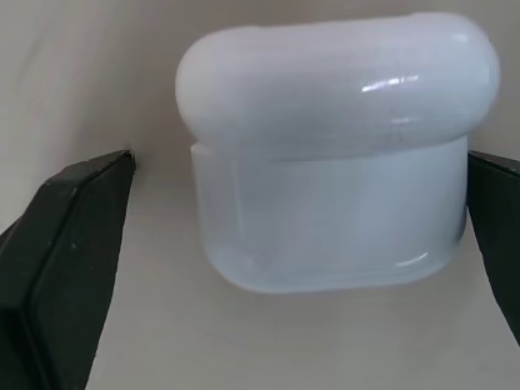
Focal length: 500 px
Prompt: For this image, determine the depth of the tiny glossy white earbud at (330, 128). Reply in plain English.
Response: I'd estimate 7.4 centimeters.

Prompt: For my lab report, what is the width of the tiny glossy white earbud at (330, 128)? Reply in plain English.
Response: My estimate is 4.6 centimeters.

